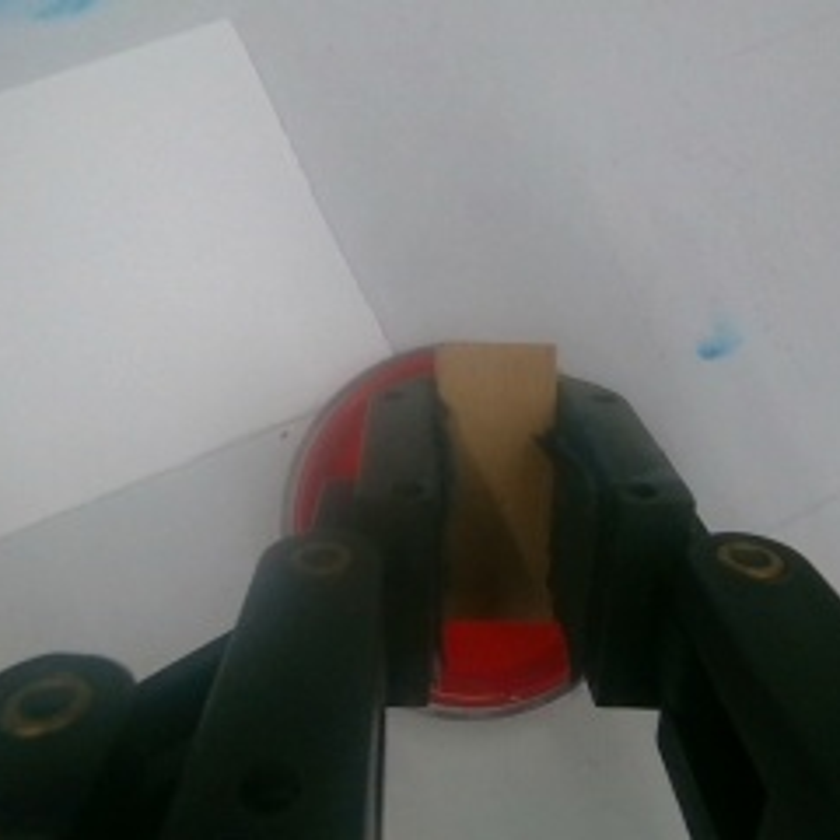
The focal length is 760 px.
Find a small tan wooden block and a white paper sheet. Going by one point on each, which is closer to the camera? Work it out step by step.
Small tan wooden block: pixel (495, 376), depth ≈ 10.1 cm
White paper sheet: pixel (26, 295), depth ≈ 17.5 cm
Comparison: 10.1 < 17.5
Closer to the camera: small tan wooden block
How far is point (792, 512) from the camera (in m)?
0.18
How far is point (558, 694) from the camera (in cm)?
15.5
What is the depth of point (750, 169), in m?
0.20
